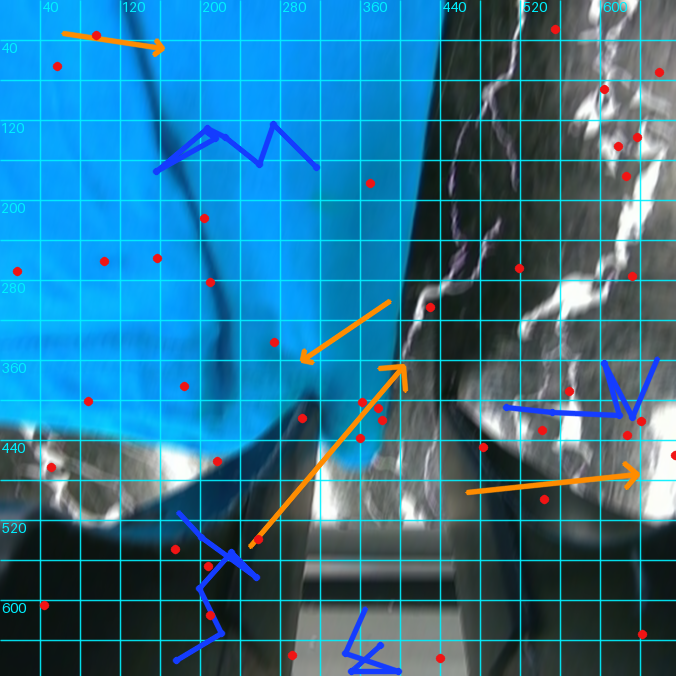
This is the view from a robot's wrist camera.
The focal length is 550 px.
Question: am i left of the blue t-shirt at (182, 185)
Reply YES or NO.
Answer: NO.

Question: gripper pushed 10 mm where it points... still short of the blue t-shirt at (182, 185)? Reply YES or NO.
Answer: YES.

